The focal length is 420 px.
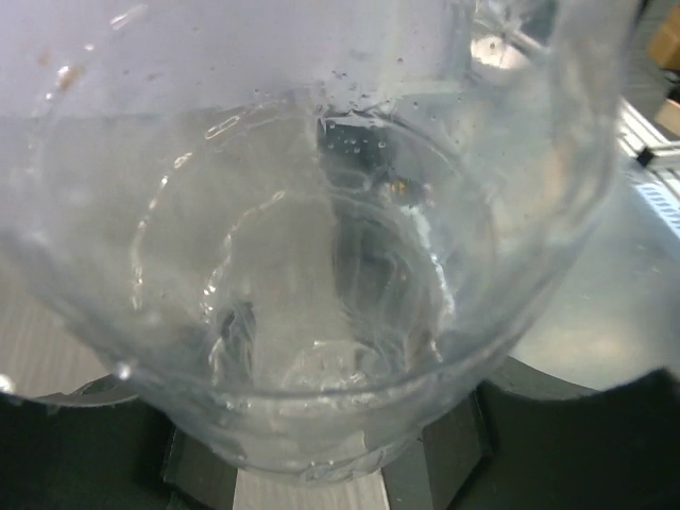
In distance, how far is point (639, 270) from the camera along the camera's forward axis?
0.518 meters

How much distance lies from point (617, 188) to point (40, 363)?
76.6 centimetres

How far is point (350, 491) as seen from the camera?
0.356 m

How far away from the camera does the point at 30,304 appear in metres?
0.449

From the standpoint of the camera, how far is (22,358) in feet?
1.350

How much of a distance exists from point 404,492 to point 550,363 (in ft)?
0.675

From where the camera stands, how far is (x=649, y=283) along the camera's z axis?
0.505 metres

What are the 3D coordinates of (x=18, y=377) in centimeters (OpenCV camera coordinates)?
(-31.3, 11.7, 40.0)

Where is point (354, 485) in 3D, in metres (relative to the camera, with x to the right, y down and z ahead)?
(0.012, 0.197, 0.359)

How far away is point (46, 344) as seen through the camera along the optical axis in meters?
0.422

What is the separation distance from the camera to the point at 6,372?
40.2 centimetres

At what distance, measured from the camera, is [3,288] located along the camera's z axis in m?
0.459

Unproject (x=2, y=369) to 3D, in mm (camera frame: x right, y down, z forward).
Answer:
(-332, 110, 404)

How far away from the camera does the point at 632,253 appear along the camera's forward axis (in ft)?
1.758
